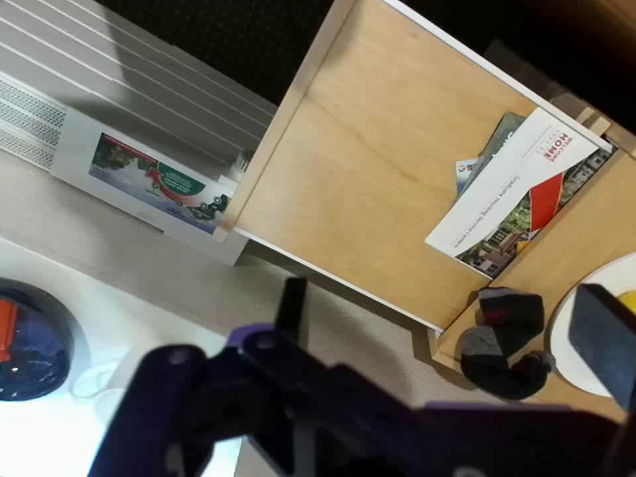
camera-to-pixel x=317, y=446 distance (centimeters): 9.7
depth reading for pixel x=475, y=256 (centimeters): 66.4
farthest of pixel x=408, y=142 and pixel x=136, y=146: pixel x=136, y=146
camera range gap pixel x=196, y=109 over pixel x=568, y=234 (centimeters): 26.6
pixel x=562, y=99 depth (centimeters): 62.0
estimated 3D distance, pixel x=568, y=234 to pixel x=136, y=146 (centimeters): 60.9
